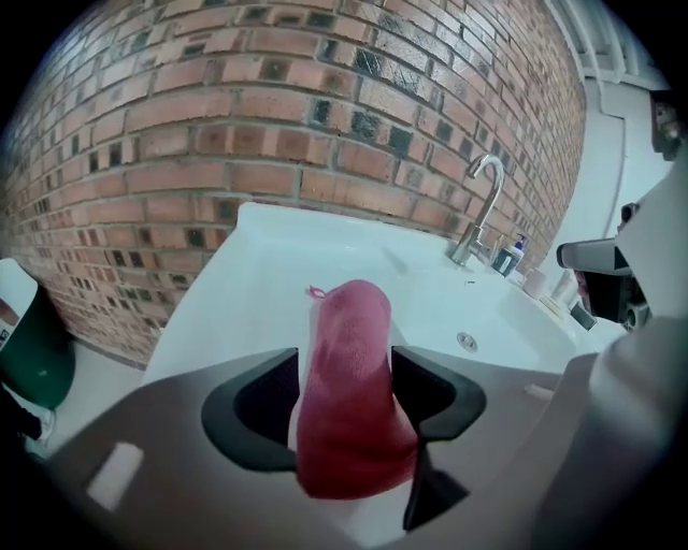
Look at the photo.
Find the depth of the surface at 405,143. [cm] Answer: Approx. 25.3 centimetres.
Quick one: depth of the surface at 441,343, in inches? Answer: Approx. 12.6 inches.
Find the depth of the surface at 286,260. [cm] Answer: Approx. 24.3 centimetres.
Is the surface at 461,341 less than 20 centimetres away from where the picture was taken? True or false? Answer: False.
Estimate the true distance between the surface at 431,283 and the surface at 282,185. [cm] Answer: Approx. 34.2 centimetres.
